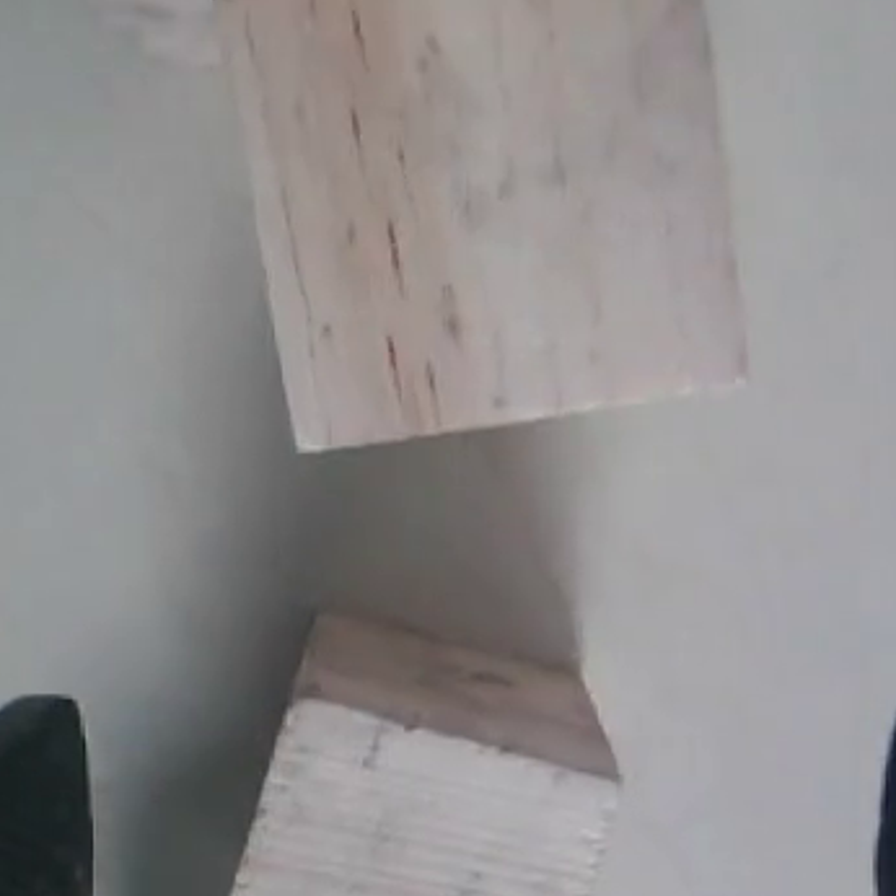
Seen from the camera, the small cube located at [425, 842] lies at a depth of 18 cm.
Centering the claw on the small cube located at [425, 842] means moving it 1 cm to the left and 5 cm down.
